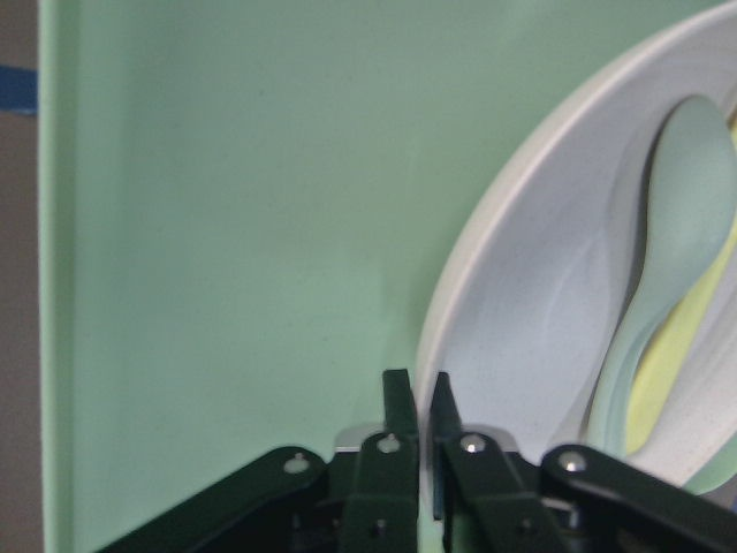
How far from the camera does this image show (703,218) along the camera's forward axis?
0.174 metres

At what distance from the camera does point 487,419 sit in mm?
189

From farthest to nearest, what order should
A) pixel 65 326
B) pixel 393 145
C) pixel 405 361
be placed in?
pixel 405 361 > pixel 393 145 > pixel 65 326

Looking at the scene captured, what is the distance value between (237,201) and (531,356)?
11.0 cm

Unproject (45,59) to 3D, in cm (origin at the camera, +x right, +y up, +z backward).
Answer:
(-7.9, 5.1, -12.7)

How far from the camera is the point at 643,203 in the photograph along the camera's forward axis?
0.573 feet

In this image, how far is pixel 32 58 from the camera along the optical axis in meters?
0.126

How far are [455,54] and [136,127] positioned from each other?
0.098m

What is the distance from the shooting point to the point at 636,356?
0.204m

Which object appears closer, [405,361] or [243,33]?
[243,33]

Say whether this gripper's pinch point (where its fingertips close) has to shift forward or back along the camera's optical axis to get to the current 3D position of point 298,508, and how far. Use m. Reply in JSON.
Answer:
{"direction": "back", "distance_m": 0.057}

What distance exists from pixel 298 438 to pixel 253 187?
0.311 ft

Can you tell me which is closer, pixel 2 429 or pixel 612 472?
pixel 612 472

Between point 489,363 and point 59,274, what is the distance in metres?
0.131

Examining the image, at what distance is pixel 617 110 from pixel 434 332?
0.264 feet

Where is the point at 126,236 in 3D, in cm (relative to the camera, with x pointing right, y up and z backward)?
(-7.0, 1.1, -14.9)

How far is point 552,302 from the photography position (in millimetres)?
178

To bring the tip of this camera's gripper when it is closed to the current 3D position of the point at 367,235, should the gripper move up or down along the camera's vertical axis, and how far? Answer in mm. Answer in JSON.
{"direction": "up", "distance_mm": 52}

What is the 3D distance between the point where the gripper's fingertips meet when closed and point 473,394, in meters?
0.030

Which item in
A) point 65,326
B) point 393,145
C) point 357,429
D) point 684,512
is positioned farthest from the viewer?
point 393,145

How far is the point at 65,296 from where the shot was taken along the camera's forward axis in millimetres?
148

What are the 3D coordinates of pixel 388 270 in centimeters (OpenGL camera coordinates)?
(0.4, 0.2, -18.9)

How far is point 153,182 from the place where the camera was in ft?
0.484

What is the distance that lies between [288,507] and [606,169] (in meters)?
0.127

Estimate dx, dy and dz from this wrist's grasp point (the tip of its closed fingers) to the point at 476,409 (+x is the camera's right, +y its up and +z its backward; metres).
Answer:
(0.022, -0.007, -0.025)

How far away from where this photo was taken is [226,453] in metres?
0.187

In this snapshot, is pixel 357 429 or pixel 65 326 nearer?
pixel 357 429
